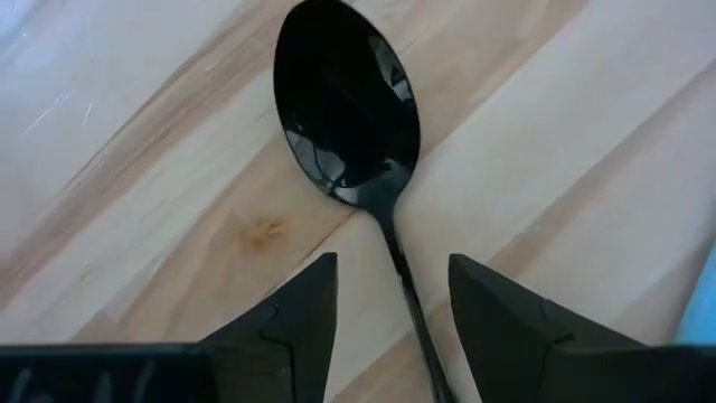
A horizontal line sweeps up the photo from the bottom edge. Which of the black spoon seen at (341, 85) or the light blue handle seen at (697, 329) does it touch first?
Answer:
the light blue handle
If the robot was trying to centre the light blue handle seen at (697, 329), did its aim overshoot to the right?
Answer:
no
If the photo were rotated 90 degrees clockwise, which would be further right: the light blue handle seen at (697, 329) or the black spoon seen at (341, 85)?
Answer:
the black spoon
To close the gap between the black spoon seen at (341, 85) and the light blue handle seen at (697, 329) by moving only the light blue handle seen at (697, 329), which way should the arm slide it in the image, right or left?
Answer:
left
